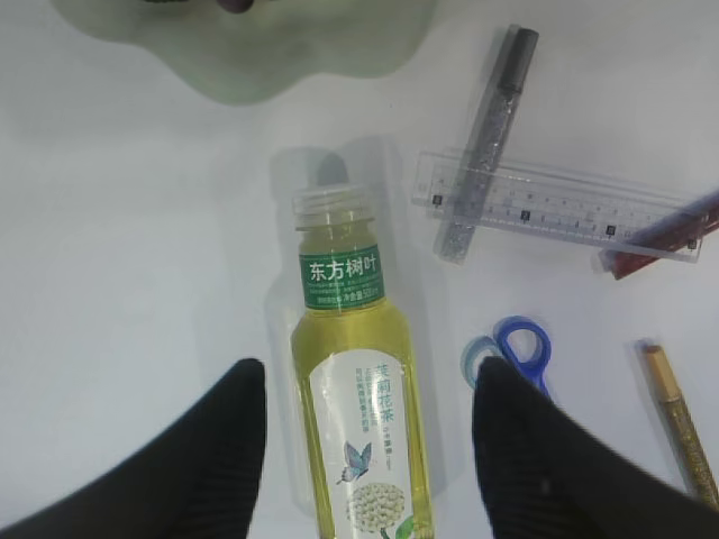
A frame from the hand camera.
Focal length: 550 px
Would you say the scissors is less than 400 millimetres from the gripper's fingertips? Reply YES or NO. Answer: YES
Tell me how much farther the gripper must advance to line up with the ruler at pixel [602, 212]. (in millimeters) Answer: roughly 207 millimetres
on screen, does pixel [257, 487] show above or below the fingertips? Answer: below
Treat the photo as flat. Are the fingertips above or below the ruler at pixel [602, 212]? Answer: below
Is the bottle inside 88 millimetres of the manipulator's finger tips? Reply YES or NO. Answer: NO
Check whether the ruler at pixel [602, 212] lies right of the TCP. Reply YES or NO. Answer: YES
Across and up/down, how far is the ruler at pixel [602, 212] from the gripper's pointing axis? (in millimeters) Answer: 137 millimetres right / 22 millimetres down
